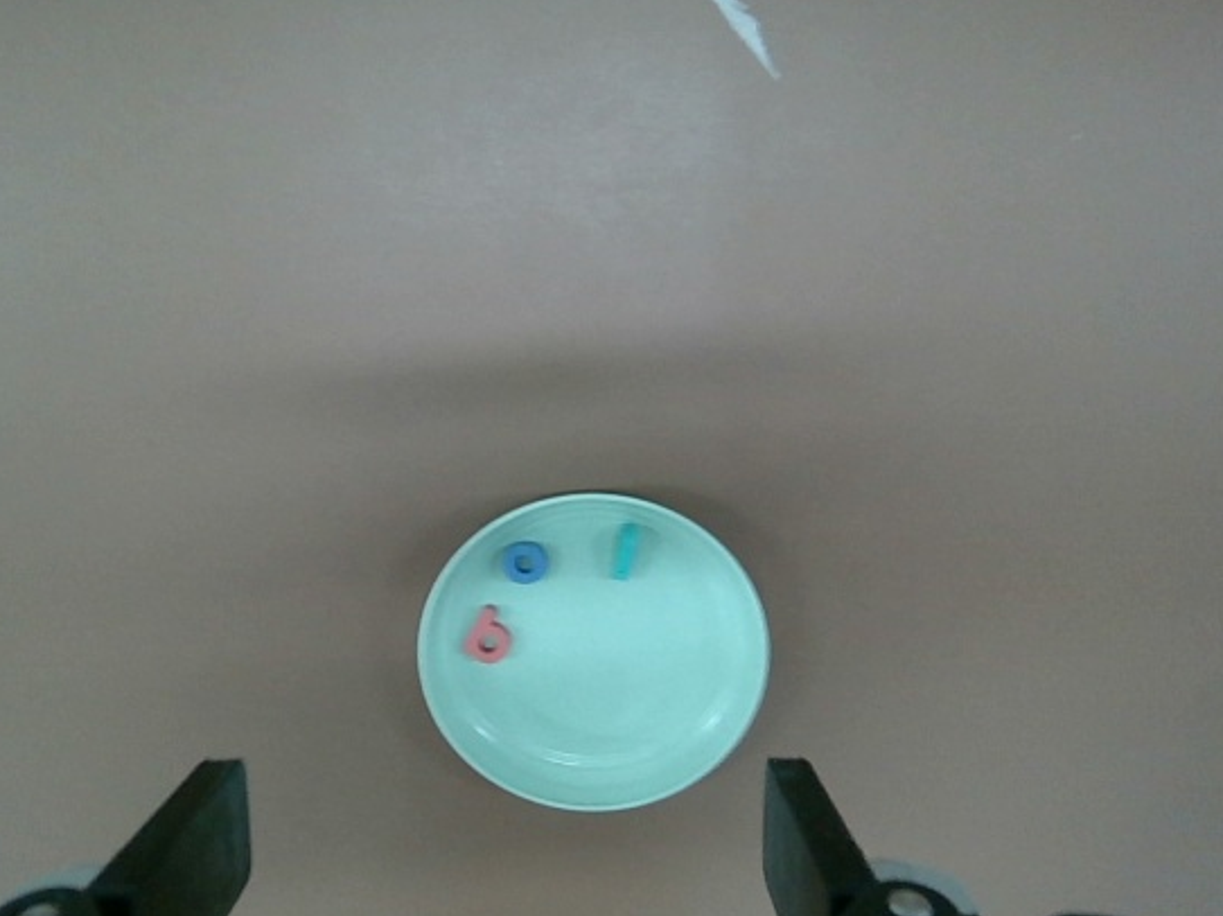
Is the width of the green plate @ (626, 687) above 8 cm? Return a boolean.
True
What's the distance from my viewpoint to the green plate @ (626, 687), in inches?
Around 20.6 in.
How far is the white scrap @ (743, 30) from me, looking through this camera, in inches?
Around 17.4 in.
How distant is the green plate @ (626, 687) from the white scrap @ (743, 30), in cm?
Around 36.8 cm.
